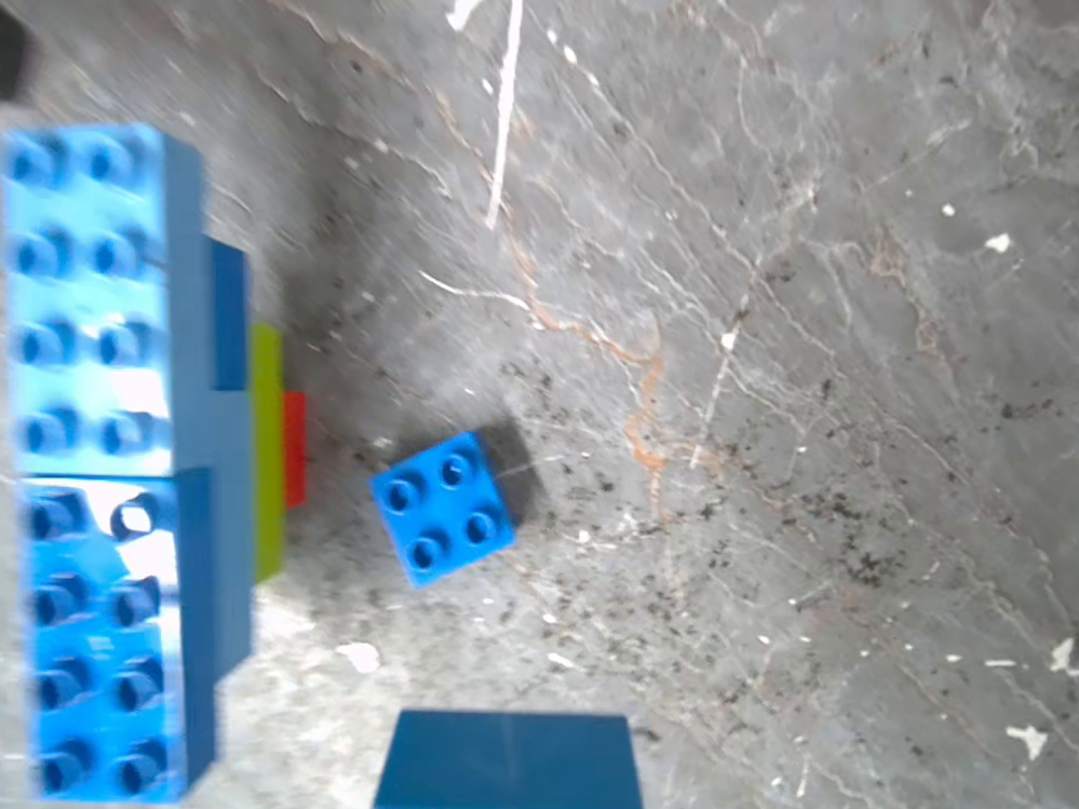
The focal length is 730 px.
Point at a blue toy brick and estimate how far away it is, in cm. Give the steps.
Pixel: (440, 497)
Opposite edges: (389, 533), (497, 486)
Apparent size = √((497 − 389)² + (533 − 486)²) = 118 px
Real size ≈ 3.2 cm
Distance from the camera = focal length × real size / apparent size = 730 × 3.2 / 118 = 19.8 cm
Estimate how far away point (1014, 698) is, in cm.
21.1
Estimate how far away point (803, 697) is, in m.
0.215
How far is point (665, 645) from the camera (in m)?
0.217
